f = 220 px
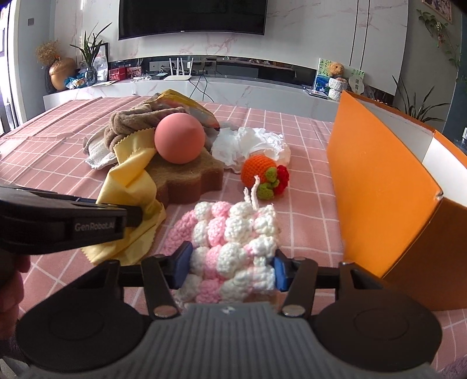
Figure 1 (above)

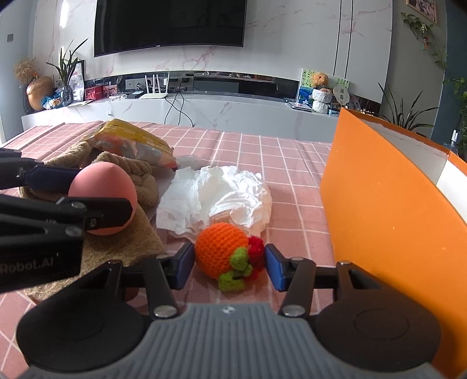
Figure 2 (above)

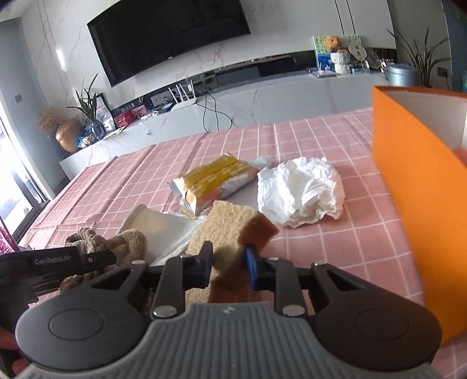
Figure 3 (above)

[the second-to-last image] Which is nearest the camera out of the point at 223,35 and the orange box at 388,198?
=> the orange box at 388,198
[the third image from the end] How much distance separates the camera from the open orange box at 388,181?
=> about 12.3 cm
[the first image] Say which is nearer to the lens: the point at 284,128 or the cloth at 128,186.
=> the cloth at 128,186
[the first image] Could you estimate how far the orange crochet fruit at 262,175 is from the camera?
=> about 22.4 cm
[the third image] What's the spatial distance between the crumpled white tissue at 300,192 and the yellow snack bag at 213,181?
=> about 12.1 cm
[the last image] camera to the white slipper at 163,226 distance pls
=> about 30.5 cm
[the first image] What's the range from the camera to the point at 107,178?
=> about 16.4 cm
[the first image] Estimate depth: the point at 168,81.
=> about 141.2 cm
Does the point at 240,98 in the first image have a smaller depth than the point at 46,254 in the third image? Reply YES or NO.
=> NO
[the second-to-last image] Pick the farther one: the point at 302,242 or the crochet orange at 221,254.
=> the point at 302,242
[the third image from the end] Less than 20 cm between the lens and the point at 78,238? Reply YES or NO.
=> YES
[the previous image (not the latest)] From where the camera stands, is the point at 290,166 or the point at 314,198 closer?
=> the point at 314,198
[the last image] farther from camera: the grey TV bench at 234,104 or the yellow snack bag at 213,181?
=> the grey TV bench
